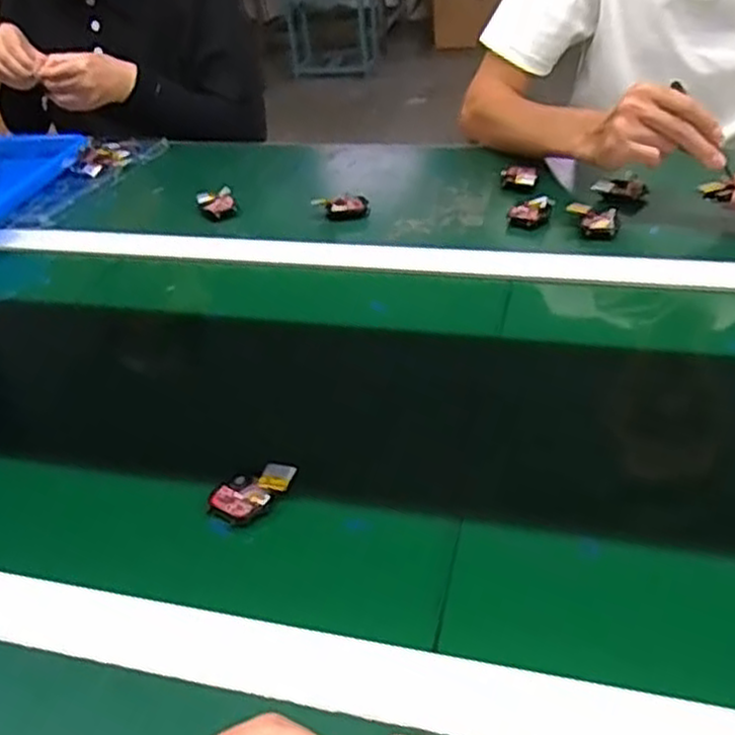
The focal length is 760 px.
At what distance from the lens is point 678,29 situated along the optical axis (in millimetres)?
848

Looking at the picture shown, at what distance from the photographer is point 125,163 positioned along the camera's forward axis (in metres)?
0.98

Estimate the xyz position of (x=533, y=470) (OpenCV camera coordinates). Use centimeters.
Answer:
(24.6, 15.2, 112.4)

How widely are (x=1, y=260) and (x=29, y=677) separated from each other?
579 mm

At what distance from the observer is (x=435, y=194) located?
0.84m

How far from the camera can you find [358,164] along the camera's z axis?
2.960ft

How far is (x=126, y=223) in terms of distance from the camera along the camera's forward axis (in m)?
0.91

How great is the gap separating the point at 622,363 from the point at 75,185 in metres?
0.73

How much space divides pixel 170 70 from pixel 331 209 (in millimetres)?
405

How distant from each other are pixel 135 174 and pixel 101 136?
0.12m

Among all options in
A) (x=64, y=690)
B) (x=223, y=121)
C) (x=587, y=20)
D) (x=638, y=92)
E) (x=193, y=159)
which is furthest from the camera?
(x=223, y=121)

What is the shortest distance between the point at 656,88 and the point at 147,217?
57.7 cm

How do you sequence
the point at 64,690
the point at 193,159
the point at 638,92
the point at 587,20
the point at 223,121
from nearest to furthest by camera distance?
1. the point at 64,690
2. the point at 638,92
3. the point at 587,20
4. the point at 193,159
5. the point at 223,121

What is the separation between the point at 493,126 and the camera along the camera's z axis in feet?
2.95

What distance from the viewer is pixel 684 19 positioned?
2.749 feet

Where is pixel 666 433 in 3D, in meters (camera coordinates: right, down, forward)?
(0.395, 0.088, 0.999)

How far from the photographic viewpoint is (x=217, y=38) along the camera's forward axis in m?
1.06

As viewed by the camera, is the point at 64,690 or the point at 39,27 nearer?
the point at 64,690

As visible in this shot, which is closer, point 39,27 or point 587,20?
point 587,20

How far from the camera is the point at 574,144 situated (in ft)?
2.62

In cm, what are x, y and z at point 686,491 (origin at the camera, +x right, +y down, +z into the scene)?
(43.6, 16.9, 103.3)

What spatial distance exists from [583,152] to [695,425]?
406 millimetres

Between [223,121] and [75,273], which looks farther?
[223,121]
